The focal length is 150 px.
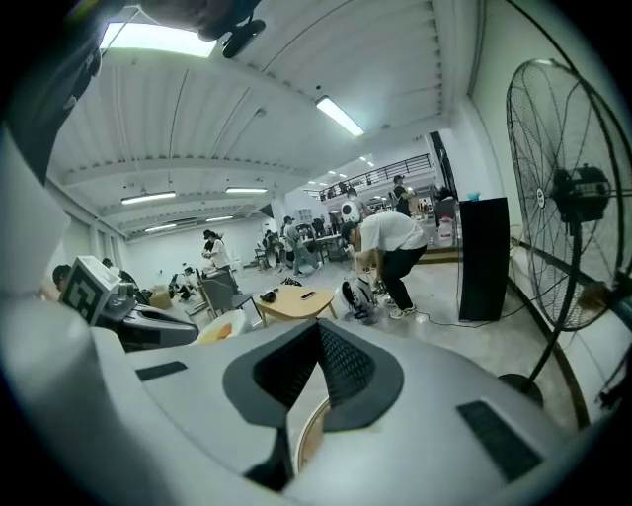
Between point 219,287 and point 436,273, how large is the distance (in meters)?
3.256

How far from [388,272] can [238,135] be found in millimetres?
3078

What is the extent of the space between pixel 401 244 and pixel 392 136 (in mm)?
3201

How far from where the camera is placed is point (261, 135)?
7.404 feet

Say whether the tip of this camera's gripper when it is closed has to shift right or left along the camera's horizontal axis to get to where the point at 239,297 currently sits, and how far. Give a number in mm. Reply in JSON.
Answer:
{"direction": "left", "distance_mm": 1138}

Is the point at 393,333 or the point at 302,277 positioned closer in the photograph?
the point at 393,333

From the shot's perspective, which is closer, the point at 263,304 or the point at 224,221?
the point at 263,304

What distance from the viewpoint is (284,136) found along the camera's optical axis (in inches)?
98.05

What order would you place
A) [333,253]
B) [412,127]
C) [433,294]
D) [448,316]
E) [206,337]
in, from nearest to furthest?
1. [448,316]
2. [206,337]
3. [433,294]
4. [412,127]
5. [333,253]

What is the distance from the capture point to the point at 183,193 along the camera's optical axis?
3.249 m

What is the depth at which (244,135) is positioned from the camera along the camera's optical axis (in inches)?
83.09

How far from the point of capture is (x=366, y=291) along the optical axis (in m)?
1.535

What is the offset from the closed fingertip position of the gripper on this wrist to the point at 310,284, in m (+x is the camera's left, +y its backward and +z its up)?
(0.153, -3.210, -0.752)

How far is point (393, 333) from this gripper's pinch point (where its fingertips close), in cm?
159.5

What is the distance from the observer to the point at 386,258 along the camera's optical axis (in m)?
1.431

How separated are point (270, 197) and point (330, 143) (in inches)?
131.66

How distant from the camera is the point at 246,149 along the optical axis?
99.96 inches

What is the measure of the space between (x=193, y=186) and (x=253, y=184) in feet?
5.939

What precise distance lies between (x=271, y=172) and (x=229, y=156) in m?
1.188

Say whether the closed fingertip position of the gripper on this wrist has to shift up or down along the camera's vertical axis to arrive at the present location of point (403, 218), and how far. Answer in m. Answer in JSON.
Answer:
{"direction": "up", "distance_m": 0.328}

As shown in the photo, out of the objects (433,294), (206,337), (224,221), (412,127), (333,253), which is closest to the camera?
(206,337)

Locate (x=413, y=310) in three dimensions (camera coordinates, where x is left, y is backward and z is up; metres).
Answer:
(-1.067, -1.438, -0.697)

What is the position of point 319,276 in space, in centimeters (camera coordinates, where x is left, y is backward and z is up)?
(-4.5, -371.8, -69.8)

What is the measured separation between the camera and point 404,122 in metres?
2.397

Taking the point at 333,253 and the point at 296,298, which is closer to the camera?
the point at 296,298

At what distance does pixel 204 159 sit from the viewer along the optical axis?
2.296 m

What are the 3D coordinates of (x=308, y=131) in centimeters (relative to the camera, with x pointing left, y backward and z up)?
(17.7, -249.1, 227.4)
